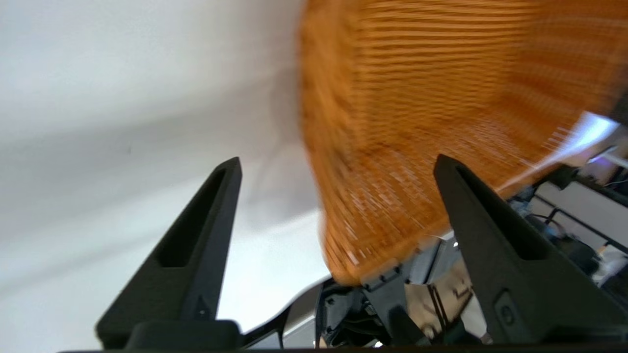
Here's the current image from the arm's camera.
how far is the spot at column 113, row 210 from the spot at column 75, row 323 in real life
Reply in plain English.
Measured point to point, the spot at column 75, row 323 and the spot at column 113, row 210 are 4.1 inches apart.
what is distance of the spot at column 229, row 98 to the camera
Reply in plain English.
The spot at column 229, row 98 sits 7.8 inches from the camera.
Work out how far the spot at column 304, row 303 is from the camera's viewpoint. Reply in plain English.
The spot at column 304, row 303 lies at roughly 17.1 inches from the camera.
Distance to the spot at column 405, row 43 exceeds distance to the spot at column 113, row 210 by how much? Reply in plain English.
The camera's distance to the spot at column 405, row 43 is greater than its distance to the spot at column 113, row 210 by 1.5 inches.
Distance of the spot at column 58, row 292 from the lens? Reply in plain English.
The distance between the lens and the spot at column 58, row 292 is 8.2 inches.
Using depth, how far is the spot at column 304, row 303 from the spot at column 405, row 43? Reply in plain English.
Measured in 3D, the distance from the spot at column 304, row 303 to the spot at column 405, row 43 is 13.6 inches.
